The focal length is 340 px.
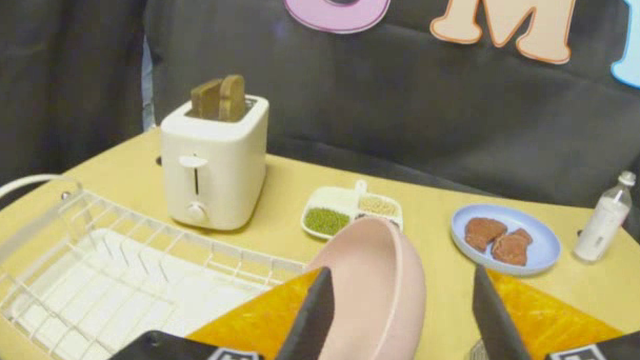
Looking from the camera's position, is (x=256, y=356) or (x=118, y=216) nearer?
(x=256, y=356)

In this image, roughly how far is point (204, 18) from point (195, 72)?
0.167 m

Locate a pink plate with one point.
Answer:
(374,320)

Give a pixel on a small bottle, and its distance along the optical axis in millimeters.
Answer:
[604,217], 437 millimeters

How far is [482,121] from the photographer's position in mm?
750

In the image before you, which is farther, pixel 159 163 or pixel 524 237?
pixel 159 163

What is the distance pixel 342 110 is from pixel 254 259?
0.560 metres

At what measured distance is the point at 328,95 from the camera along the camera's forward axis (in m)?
0.822

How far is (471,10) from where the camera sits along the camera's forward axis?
0.632 m

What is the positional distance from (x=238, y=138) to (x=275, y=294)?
0.351 meters

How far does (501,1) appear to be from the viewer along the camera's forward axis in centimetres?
60.1

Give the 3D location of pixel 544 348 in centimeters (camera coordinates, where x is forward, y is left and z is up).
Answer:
(7.3, -5.9, -6.0)

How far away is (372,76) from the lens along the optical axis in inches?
30.47

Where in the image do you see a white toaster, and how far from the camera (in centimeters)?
[214,167], 46.3 centimeters

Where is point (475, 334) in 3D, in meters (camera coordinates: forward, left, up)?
(0.361, -0.176, -0.230)

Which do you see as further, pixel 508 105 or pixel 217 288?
pixel 508 105

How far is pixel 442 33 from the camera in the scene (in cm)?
67.7

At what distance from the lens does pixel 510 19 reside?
615 mm

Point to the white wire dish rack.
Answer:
(87, 262)

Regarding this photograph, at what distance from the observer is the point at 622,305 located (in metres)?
0.365

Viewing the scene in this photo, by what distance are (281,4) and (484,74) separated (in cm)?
52.8
